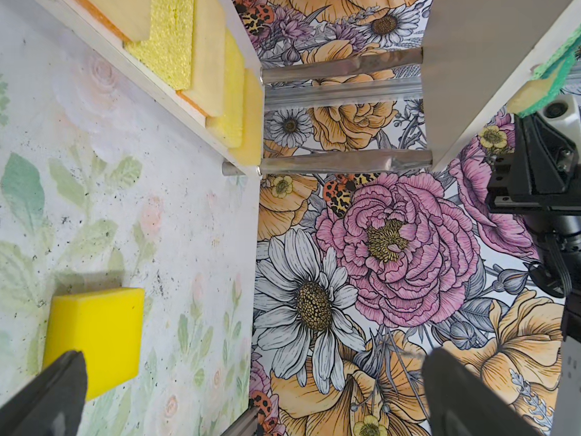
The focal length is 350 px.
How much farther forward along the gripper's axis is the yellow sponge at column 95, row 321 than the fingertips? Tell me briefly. Still 128 millimetres.
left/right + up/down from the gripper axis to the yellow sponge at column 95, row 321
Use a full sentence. It's 125 millimetres left and 126 millimetres down in the gripper's frame.
